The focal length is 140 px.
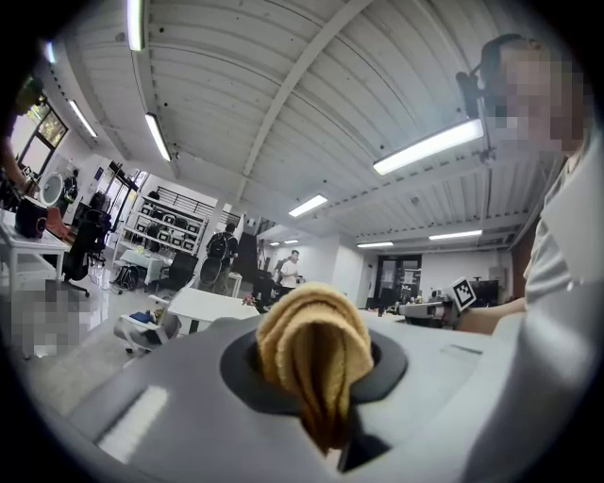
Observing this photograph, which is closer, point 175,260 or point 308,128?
point 308,128

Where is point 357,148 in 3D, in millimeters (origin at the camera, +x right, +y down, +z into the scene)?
(710, -1224, 1660)

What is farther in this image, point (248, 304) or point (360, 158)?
point (360, 158)

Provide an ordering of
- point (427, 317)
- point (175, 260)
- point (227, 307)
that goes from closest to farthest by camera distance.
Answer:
point (427, 317) < point (227, 307) < point (175, 260)

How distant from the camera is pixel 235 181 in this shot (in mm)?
3122

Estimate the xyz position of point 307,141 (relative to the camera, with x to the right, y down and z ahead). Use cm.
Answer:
(3.8, -136.0, 175.5)

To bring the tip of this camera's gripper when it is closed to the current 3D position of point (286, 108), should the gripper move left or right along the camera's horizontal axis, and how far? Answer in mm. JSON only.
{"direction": "left", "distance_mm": 219}

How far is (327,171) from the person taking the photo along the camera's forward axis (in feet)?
7.354

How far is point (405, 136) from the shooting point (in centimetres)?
125.2

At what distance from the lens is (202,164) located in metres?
2.565

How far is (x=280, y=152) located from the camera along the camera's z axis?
2.030 metres

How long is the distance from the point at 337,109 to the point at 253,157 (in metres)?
1.397

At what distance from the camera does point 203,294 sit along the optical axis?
1163 millimetres

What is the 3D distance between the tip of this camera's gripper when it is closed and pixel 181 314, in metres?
1.021

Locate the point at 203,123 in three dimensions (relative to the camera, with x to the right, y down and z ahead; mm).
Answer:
(-1542, -1776, 1522)

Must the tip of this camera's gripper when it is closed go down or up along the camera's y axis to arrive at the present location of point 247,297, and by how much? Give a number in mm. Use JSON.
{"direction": "down", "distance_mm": 456}

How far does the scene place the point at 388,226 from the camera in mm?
3604

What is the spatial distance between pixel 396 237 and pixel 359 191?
7.036 feet

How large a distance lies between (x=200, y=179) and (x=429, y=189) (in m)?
5.203

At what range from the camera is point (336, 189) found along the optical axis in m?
2.663

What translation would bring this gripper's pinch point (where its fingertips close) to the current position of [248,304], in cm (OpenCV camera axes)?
(-49.2, 51.3, 101.3)

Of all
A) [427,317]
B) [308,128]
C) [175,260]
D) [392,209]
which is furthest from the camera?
[392,209]

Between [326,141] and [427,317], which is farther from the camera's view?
[326,141]

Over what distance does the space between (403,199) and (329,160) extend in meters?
1.619

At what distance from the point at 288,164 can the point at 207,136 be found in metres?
1.508

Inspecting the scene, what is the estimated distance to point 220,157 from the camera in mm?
2300

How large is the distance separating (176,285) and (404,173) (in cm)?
413.1
